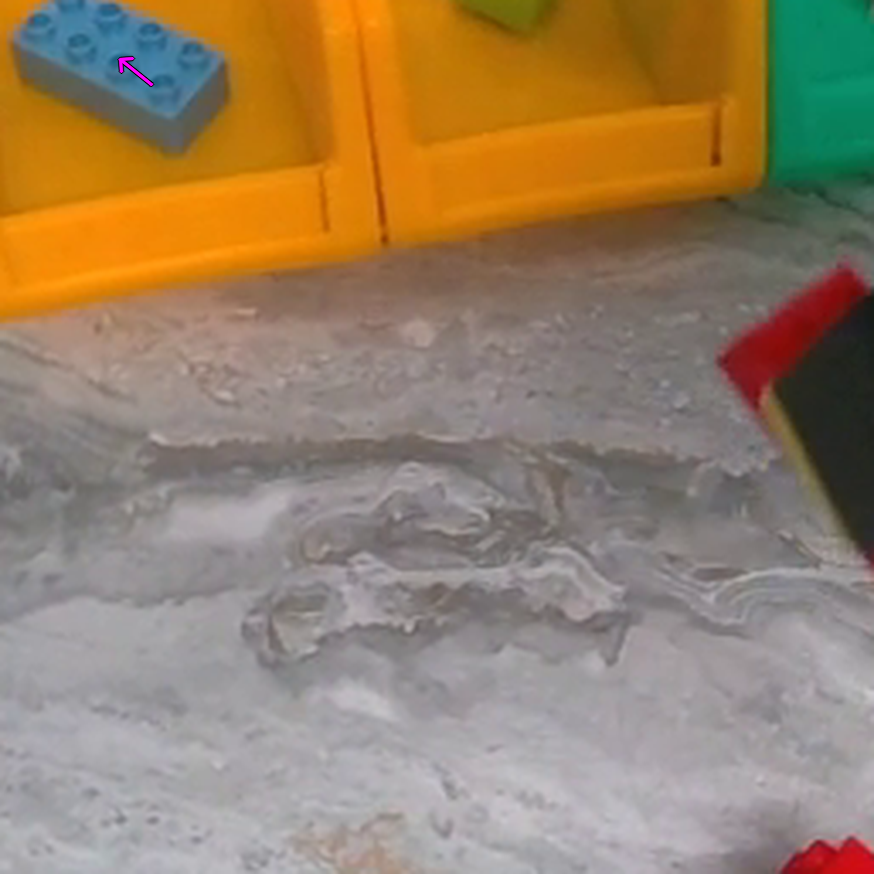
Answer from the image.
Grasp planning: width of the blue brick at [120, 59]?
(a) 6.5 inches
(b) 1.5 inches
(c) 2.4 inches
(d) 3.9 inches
b
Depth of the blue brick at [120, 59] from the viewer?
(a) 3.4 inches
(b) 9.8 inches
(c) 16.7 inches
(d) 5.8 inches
c
